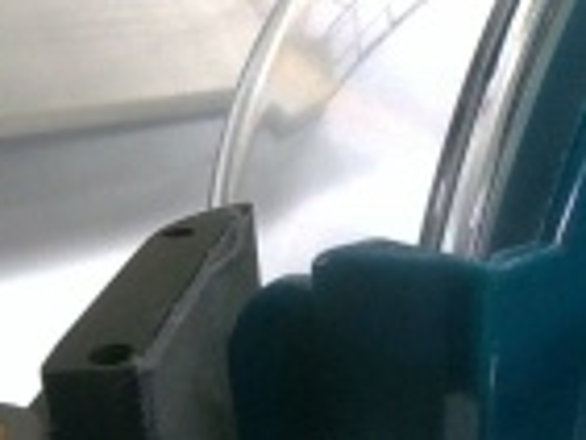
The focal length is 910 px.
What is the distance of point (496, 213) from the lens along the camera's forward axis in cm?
8.3

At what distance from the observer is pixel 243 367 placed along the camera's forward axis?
0.09 meters

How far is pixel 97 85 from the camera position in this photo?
33.2cm

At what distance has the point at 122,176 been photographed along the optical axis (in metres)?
0.34

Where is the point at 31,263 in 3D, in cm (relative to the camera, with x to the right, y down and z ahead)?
(-8.1, 1.5, 30.5)

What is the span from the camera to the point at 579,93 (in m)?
0.08

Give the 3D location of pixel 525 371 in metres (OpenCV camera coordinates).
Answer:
(0.021, 0.014, 0.078)

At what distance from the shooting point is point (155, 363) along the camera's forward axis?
77mm

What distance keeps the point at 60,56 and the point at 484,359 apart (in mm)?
279

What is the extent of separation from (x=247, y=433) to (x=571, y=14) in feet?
0.17

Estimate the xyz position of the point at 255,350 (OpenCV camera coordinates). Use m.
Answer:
(-0.004, 0.014, 0.094)

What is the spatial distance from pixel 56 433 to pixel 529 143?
49 mm

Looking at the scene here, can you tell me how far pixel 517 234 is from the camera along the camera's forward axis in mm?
81

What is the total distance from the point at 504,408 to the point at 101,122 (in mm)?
281

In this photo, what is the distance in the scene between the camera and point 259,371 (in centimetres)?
9.4

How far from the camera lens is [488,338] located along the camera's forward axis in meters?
0.07

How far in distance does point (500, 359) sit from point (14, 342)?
0.24 meters
